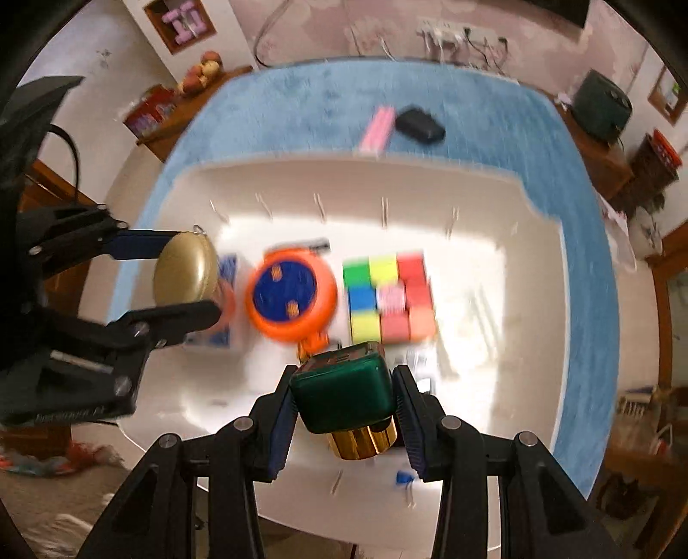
A straight line from the surface at (x=350, y=376) to the surface at (x=179, y=478) would be seven centimetres long.
A straight line from the surface at (x=285, y=348) to the surface at (x=303, y=233) would be eleven centimetres long.
A straight line from the surface at (x=238, y=484) to the surface at (x=227, y=212) would be twenty-seven centimetres long.
From where the picture was taken, the surface at (x=350, y=376) is about nine centimetres away.
In this image, the depth of the surface at (x=213, y=414) is roughly twenty-one centimetres.
Of the surface at (x=179, y=478) and the surface at (x=303, y=233), the one sitting further away is the surface at (x=303, y=233).
The surface at (x=238, y=484) lies at roughly five centimetres from the camera.
The photo places the surface at (x=285, y=348) at a depth of twenty-two centimetres.
